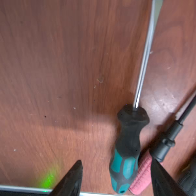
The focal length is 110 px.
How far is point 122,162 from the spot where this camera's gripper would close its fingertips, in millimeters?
7

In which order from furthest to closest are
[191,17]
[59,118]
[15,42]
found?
1. [59,118]
2. [15,42]
3. [191,17]

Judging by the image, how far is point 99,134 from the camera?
0.121m

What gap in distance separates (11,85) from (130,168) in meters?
0.129

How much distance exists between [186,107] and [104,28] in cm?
9.7

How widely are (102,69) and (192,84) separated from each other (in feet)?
0.258

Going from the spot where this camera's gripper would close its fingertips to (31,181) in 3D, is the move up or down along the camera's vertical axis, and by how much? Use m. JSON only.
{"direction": "down", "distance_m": 0.059}

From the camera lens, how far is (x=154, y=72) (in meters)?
0.085

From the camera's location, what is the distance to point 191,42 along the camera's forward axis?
2.80 inches

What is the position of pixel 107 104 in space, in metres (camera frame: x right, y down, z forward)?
(0.010, 0.006, 0.104)

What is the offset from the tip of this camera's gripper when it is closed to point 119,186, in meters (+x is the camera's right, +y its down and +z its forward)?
(0.005, 0.033, 0.015)

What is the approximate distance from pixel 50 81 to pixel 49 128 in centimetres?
5.0

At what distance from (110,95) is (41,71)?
61 millimetres

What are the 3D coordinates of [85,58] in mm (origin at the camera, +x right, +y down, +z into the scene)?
(-9, -29, 91)

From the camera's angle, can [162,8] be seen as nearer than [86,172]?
Yes

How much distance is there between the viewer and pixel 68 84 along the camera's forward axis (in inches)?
4.06

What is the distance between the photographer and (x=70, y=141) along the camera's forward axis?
132 mm

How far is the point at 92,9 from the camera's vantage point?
7.7cm

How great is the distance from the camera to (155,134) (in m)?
0.109

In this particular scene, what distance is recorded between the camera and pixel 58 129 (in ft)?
0.417

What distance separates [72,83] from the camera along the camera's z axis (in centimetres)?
10.2

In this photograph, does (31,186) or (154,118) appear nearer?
(154,118)

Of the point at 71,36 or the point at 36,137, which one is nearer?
the point at 71,36

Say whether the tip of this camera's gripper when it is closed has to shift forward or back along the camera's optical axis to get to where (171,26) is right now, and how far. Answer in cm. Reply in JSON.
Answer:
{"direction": "back", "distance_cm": 2.3}

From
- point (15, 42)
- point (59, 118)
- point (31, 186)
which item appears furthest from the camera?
point (31, 186)

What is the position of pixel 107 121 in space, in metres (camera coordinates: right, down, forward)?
(0.010, 0.023, 0.113)
